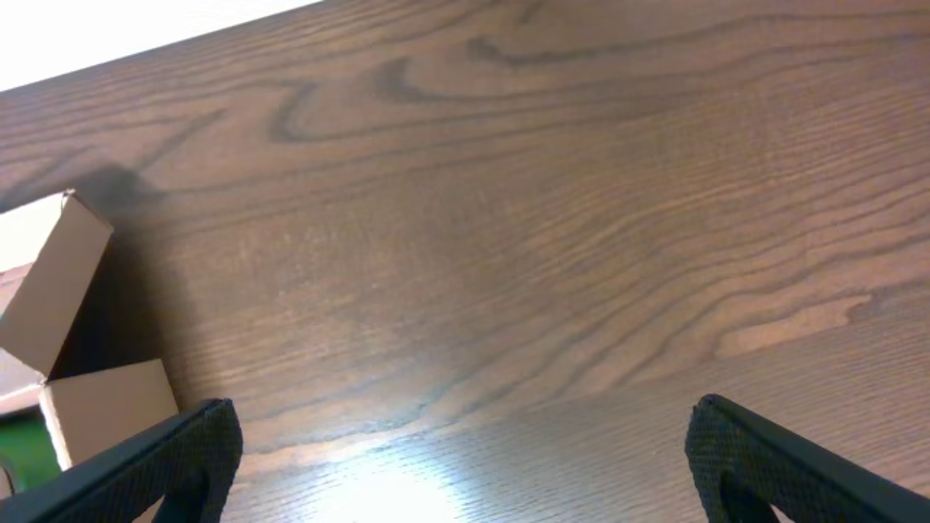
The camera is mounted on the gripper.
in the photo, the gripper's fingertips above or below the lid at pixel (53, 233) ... below
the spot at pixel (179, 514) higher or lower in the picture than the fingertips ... lower
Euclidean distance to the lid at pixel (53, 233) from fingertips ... 34.3 centimeters
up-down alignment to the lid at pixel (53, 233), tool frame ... down: 4.0 centimeters
